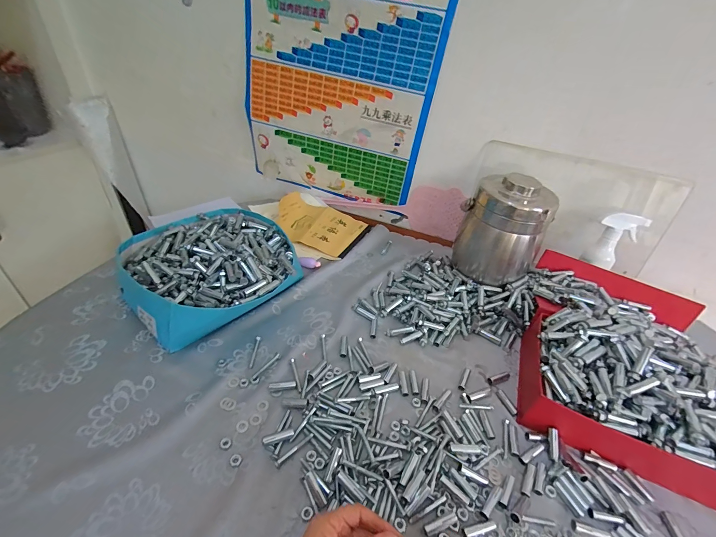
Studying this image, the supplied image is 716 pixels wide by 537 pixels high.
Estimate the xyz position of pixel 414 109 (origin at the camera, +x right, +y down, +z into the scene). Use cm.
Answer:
(12.7, -35.6, 72.5)

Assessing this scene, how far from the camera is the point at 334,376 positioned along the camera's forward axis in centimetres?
50.7

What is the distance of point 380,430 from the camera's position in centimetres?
44.7

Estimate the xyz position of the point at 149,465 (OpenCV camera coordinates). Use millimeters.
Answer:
(-249, 236, 388)

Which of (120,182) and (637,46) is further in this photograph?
(120,182)

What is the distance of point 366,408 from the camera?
0.469 metres

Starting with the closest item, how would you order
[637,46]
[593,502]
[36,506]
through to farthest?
[36,506] < [593,502] < [637,46]

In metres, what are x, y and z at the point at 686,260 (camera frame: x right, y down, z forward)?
(0.714, -0.017, 0.703)

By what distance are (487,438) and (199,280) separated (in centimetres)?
50.6

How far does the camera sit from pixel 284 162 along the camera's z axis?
914 millimetres

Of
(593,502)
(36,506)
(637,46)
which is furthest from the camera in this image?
(637,46)

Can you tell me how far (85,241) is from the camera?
1143mm

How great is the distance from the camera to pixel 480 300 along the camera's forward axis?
64.9cm

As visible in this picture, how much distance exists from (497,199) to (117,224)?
1310 mm

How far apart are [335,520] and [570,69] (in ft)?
2.655

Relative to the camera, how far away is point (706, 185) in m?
0.631

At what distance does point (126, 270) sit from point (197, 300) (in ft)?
0.452

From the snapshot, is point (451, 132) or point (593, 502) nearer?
point (593, 502)

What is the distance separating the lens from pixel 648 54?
56.6cm

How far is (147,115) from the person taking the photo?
1204 millimetres

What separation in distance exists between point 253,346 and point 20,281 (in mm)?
1027

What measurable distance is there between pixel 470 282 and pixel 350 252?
0.277 meters
